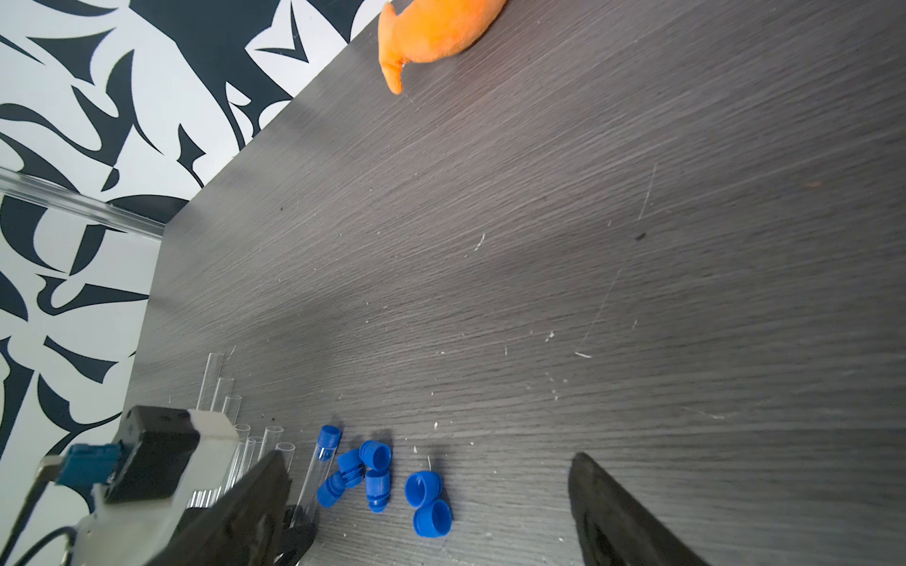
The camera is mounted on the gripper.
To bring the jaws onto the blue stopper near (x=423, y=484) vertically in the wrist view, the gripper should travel 3.5 in down.
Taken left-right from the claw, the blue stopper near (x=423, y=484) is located 0.4 in to the left.
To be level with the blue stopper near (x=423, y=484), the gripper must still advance 2.1 in.
